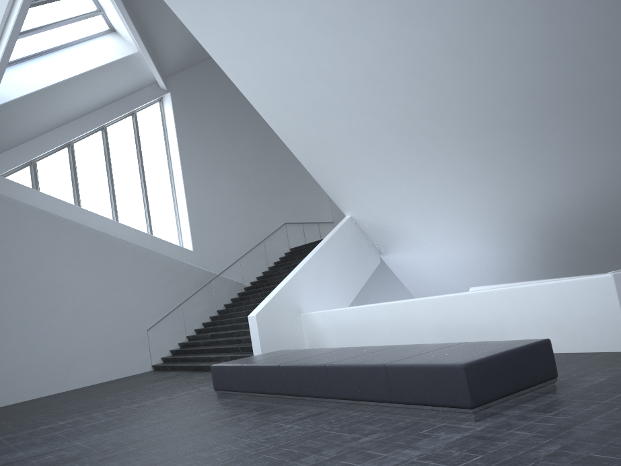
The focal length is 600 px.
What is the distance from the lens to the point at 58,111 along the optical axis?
17.2 meters

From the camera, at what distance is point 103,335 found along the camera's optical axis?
17.7 meters

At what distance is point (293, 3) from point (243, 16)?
160cm

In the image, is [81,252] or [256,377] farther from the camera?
[81,252]

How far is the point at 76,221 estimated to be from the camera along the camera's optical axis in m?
17.7

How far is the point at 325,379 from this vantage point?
7.77 m

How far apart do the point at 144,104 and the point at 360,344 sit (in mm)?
12238

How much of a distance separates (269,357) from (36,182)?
11.1 metres

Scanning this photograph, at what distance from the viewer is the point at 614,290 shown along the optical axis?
8452 millimetres

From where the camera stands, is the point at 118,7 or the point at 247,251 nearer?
the point at 118,7

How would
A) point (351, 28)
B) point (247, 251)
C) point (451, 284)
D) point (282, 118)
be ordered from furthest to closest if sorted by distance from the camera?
point (247, 251)
point (451, 284)
point (282, 118)
point (351, 28)

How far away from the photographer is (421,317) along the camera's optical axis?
37.9ft

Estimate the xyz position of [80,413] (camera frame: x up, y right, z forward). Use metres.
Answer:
(-3.44, -4.40, 11.38)

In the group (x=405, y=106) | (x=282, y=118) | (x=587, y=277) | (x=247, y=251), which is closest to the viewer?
(x=587, y=277)

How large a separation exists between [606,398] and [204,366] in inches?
443

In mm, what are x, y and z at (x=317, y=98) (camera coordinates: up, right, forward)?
(3012, 150, 13352)

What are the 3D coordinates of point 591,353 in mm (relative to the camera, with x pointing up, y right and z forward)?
(-1737, 4060, 8736)

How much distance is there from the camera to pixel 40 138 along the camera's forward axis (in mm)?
17278

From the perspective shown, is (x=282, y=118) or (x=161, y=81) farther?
(x=161, y=81)

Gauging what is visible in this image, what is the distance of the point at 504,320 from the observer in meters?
9.98

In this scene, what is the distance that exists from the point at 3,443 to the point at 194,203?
12863mm

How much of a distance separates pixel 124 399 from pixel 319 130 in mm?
7582

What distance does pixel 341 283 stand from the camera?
17.1m
